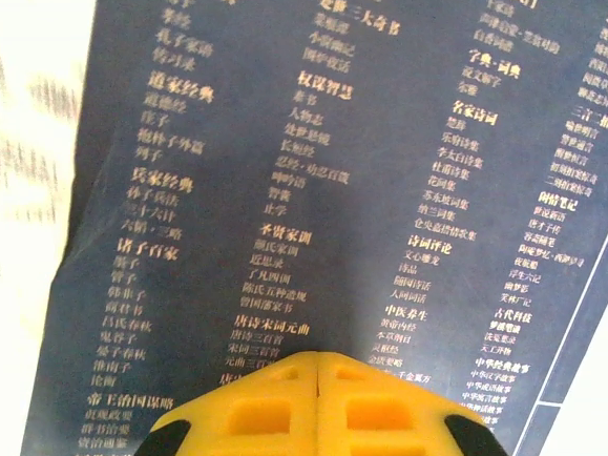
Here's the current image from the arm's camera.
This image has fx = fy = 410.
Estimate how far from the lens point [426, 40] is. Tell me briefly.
I'd estimate 3.5 in.
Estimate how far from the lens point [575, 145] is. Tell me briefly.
I'd estimate 3.9 in.
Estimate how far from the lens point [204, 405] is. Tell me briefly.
I'd estimate 2.7 in.
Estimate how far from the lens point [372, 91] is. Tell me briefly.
I'd estimate 3.5 in.
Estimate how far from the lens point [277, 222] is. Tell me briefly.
I'd estimate 3.6 in.
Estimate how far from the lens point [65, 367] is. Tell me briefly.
I'd estimate 3.6 in.
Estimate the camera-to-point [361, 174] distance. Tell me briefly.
Roughly 3.7 in from the viewpoint.
